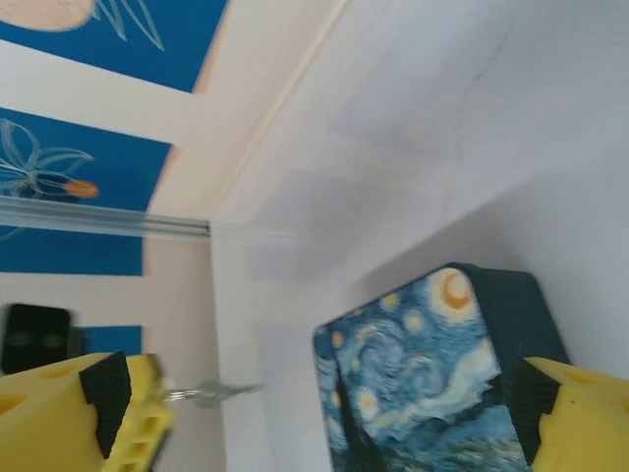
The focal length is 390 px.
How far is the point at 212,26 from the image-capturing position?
50.6 cm

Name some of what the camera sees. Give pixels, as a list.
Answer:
- thin silvery-grey metal key (211,394)

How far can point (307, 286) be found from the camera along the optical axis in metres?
0.501

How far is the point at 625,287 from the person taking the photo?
0.704ft

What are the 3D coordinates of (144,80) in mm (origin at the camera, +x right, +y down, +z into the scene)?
(-247, -230, 565)

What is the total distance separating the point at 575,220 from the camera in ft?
0.786

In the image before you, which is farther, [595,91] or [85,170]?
[85,170]

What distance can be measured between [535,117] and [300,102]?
0.365 m

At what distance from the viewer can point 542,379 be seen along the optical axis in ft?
0.265

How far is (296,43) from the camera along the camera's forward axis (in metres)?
0.546

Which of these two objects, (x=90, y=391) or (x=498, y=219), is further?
(x=498, y=219)

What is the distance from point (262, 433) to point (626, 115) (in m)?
0.564

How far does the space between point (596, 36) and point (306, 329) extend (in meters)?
0.399

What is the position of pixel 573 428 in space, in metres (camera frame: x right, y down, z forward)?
(0.049, 0.036, 0.072)

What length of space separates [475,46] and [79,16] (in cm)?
46.4

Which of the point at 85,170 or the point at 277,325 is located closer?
the point at 277,325

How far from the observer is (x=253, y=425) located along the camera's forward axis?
23.71 inches

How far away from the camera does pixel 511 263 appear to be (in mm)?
272
